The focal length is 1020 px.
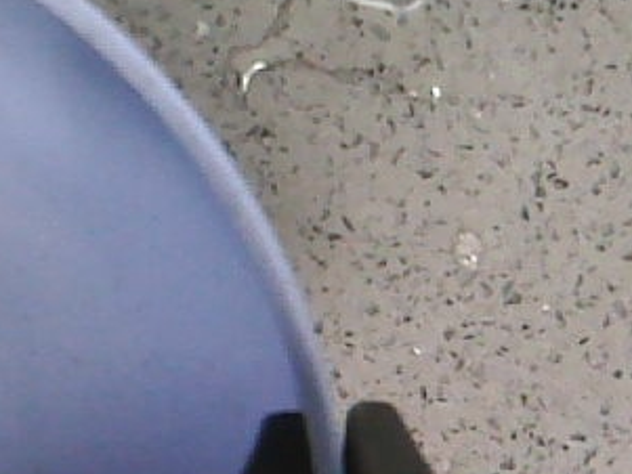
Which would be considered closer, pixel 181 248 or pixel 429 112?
pixel 181 248

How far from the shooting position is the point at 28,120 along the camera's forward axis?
5.72 inches

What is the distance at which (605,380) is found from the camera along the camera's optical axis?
0.219 m

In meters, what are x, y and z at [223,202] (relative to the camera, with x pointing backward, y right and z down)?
(-0.134, -0.012, -0.005)

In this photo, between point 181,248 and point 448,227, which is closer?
point 181,248

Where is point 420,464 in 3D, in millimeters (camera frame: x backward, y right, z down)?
(-99, 10, 22)

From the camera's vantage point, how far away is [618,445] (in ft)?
0.718

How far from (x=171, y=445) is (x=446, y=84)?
105 mm

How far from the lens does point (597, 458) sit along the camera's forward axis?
219 mm

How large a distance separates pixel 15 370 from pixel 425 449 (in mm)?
91

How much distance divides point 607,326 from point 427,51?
70 mm

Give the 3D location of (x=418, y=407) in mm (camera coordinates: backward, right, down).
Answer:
(-218, 22, 36)

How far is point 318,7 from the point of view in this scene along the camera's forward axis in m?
0.219

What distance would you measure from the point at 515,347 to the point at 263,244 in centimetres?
9.9

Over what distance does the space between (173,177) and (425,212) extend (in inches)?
3.71

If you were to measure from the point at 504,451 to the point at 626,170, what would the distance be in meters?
0.066

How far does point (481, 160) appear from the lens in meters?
0.219

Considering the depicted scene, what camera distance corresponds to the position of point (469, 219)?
0.219m

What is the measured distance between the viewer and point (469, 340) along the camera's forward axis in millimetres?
218

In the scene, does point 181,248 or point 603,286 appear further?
point 603,286

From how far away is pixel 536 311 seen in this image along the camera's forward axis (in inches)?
8.62
